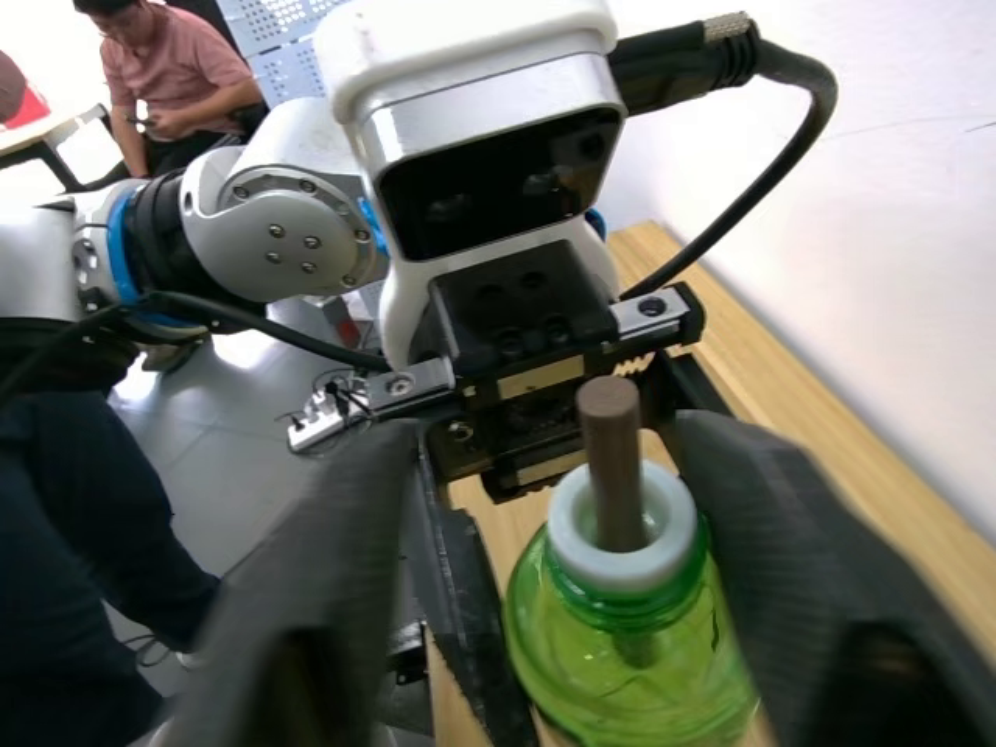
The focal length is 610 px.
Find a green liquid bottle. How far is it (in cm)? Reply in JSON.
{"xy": [624, 652], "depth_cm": 8.7}
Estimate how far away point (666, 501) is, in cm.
8.4
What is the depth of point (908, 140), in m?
0.31
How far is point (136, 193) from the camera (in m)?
0.23
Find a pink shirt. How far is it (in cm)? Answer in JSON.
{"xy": [192, 61], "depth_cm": 154.5}
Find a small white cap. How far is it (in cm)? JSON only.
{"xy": [638, 571], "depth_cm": 7.9}
